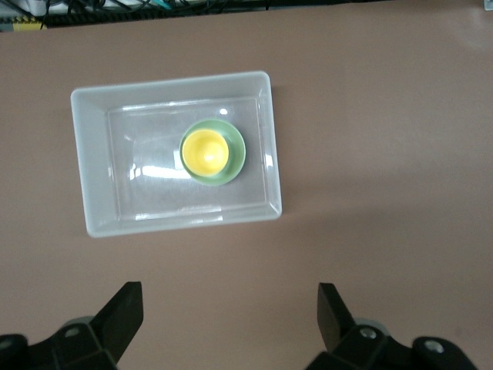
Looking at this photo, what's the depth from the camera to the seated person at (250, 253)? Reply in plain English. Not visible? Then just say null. null
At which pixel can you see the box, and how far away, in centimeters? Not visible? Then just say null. (93, 170), 51.1 cm
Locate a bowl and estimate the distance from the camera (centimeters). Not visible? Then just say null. (235, 154), 53.4 cm
